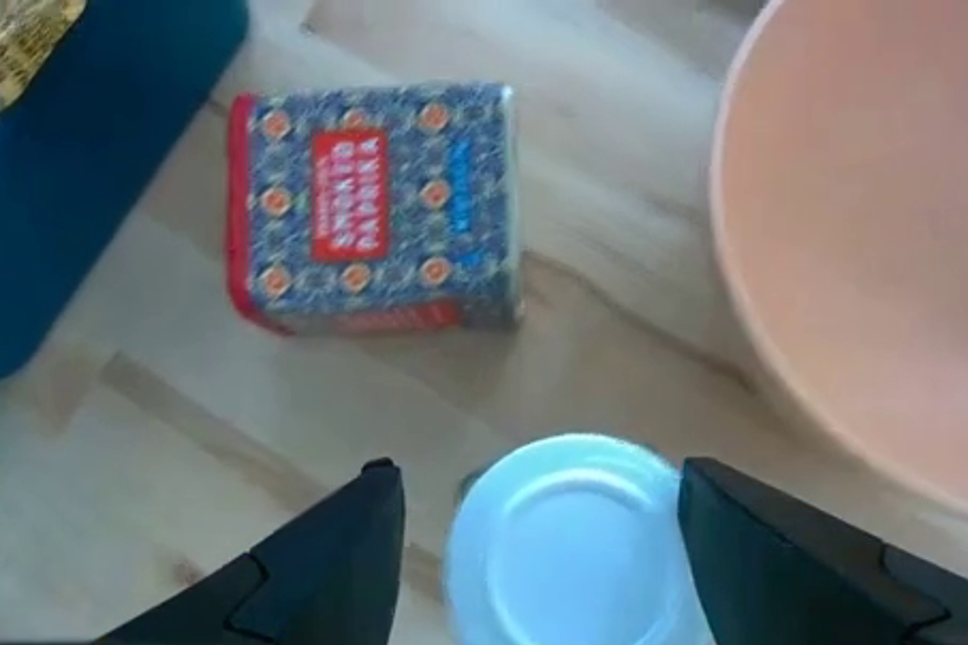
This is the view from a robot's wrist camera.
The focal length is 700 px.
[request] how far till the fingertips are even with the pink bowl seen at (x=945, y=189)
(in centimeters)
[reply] Approx. 11.8 centimeters
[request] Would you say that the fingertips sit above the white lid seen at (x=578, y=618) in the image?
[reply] Yes
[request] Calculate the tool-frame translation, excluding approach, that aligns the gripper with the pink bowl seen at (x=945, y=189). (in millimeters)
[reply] Right 125 millimeters and up 37 millimeters
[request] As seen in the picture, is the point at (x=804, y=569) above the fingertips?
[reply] No
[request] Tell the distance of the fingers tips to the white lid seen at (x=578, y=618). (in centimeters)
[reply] Approx. 1.9 centimeters
